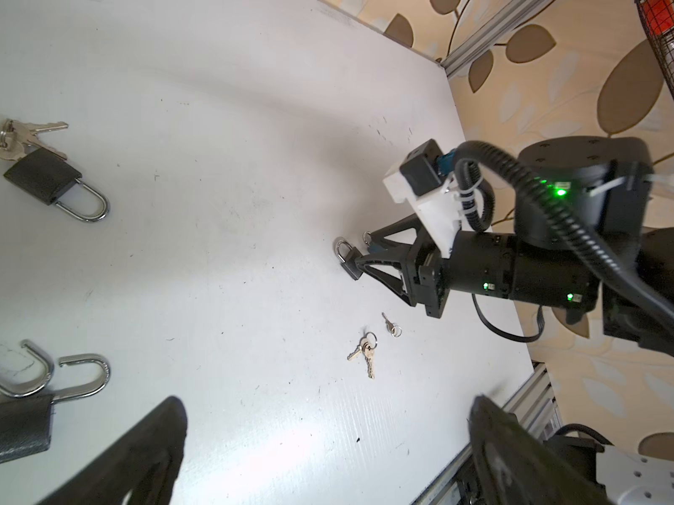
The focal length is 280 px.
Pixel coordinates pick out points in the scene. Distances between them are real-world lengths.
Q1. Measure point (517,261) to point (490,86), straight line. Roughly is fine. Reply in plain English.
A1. 651 mm or so.

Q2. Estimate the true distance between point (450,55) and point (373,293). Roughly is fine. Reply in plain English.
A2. Approximately 669 mm.

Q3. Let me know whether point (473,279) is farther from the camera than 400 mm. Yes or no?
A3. No

